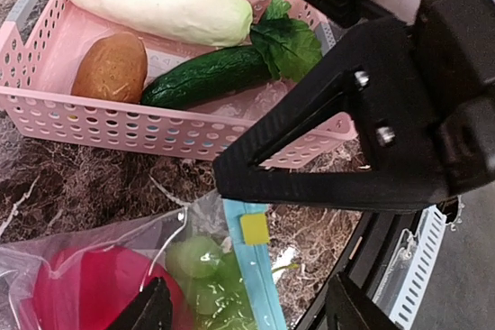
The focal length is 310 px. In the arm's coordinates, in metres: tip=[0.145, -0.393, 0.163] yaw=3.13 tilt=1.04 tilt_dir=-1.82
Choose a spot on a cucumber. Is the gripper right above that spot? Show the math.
Cucumber: pixel (217, 73)
Going straight down, the gripper lands at: (177, 297)
Offset right in the image ~ 0.014 m
Offset up in the image ~ 0.190 m
Image right, in the arm's axes = (cos(yaw), sin(yaw)) = (cos(3.13), sin(3.13)) = (-1.000, 0.012)
Image up, in the arm's axes = (-sin(yaw), cos(yaw)) = (-0.012, -1.000)
Move = offset right * image right + offset up * image up = 0.014 * (-1.000, 0.012) + 0.190 * (-0.012, -1.000) = (-0.016, -0.190) m
Target = tip + move = (0.145, -0.393) + (-0.016, -0.190) = (0.129, -0.583) m
Distance to move = sqrt((-0.016)**2 + (-0.190)**2) = 0.191 m
Lined up (within 0.02 m)? 0.191 >= 0.02, so no
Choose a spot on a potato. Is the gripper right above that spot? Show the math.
Potato: pixel (111, 75)
Going straight down, the gripper lands at: (177, 297)
Offset right in the image ~ -0.075 m
Offset up in the image ~ 0.146 m
Image right, in the arm's axes = (cos(yaw), sin(yaw)) = (cos(3.13), sin(3.13)) = (-1.000, 0.012)
Image up, in the arm's axes = (-sin(yaw), cos(yaw)) = (-0.012, -1.000)
Move = offset right * image right + offset up * image up = -0.075 * (-1.000, 0.012) + 0.146 * (-0.012, -1.000) = (0.073, -0.147) m
Target = tip + move = (0.145, -0.393) + (0.073, -0.147) = (0.218, -0.540) m
Distance to move = sqrt(0.073**2 + (-0.147)**2) = 0.164 m
Lined up (within 0.02 m)? 0.164 >= 0.02, so no
